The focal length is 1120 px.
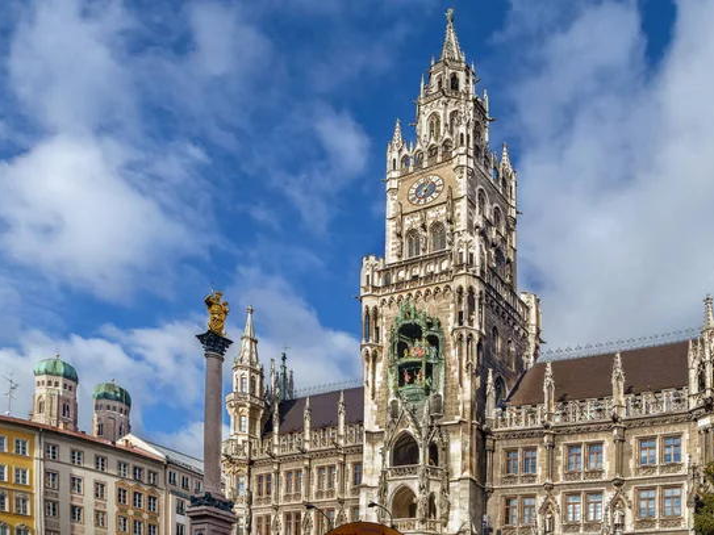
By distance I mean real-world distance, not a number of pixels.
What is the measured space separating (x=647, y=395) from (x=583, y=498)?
27.5 ft

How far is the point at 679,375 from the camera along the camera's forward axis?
3070 inches

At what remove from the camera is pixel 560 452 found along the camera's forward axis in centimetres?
7889

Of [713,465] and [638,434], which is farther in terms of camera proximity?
[638,434]

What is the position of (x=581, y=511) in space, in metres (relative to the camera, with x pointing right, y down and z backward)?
(15.40, 16.75, -76.50)

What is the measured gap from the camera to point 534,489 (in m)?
79.0

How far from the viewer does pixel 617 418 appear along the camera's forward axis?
76.4 meters

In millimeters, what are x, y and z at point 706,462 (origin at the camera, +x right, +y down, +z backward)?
(22472, 12504, -71666)

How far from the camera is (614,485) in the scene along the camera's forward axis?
248 feet

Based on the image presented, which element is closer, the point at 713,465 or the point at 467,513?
the point at 713,465

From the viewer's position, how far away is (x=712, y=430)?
71849 mm

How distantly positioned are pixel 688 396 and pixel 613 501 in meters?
8.69

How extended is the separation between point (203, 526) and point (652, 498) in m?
32.4

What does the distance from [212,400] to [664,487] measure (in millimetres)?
32059

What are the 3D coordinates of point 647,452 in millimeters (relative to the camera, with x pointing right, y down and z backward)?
(19676, 12554, -75576)

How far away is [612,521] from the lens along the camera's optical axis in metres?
74.7

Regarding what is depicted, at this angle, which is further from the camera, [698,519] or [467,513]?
[467,513]

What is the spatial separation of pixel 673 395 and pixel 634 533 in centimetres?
962

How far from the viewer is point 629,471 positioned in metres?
75.7

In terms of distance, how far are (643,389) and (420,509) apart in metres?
17.7

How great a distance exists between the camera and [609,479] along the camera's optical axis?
76044mm
